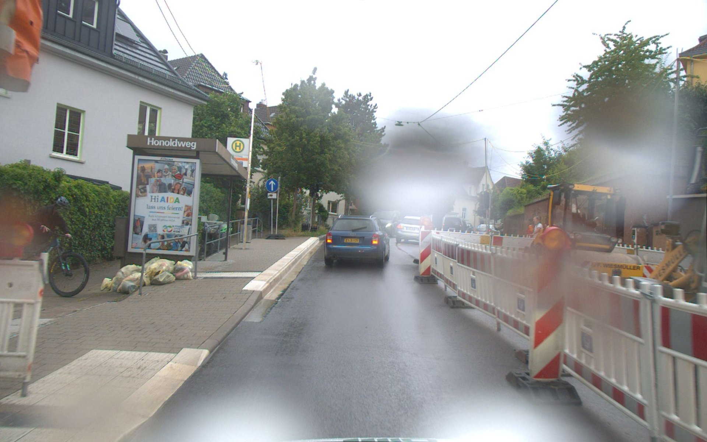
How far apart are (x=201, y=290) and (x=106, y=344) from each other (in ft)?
13.1

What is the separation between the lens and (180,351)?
249 inches

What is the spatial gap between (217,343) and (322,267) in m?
9.62

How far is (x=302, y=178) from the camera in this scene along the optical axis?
1271 inches

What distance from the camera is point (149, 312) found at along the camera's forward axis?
8686mm

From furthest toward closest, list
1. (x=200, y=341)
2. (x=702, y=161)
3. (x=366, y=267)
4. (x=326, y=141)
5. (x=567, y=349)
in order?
(x=326, y=141) > (x=366, y=267) > (x=200, y=341) > (x=702, y=161) > (x=567, y=349)

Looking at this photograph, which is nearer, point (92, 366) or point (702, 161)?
point (92, 366)

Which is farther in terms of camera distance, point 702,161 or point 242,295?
point 242,295

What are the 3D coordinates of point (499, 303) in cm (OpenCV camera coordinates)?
(195, 113, 823)

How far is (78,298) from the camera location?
10207 millimetres

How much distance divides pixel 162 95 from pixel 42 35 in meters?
18.7

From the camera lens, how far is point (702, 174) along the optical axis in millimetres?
6228

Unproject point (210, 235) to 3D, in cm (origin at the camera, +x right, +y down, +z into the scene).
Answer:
(-463, 55, 1848)

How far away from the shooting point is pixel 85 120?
19.9 m

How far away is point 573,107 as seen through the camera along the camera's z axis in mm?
41992

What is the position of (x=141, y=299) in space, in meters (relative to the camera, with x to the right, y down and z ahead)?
(-3.64, 1.31, 9.96)

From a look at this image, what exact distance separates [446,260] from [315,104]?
72.6 feet

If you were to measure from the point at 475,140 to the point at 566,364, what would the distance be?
30348mm

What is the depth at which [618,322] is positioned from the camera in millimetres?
4954

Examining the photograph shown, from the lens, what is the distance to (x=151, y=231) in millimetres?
11896

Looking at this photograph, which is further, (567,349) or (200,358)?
(200,358)

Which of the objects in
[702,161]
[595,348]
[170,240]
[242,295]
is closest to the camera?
[595,348]

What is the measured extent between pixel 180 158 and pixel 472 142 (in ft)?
83.6
